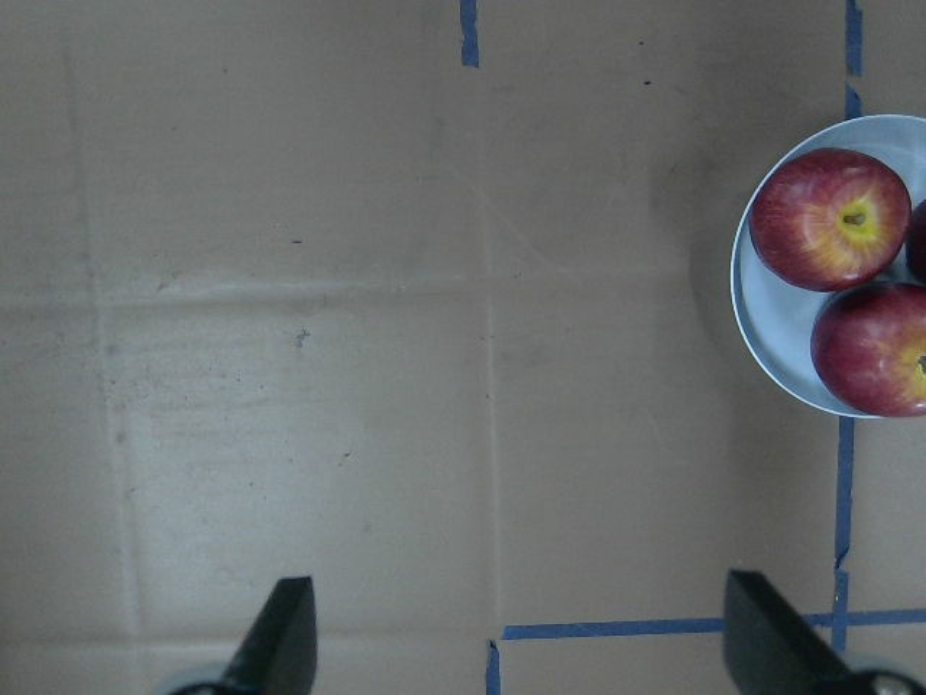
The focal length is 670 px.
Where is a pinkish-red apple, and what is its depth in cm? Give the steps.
Pixel: (831, 210)
Endpoints: (806, 288), (852, 151)
Size in the image = sqrt((852 - 806)^2 + (288 - 151)^2) = 145 px
Real size ≈ 7.6 cm
Depth = focal length * real size / size in the image = 670 * 7.6 / 145 = 35.1 cm
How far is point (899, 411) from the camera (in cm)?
37.4
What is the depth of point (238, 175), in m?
0.421
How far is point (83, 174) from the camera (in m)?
0.422
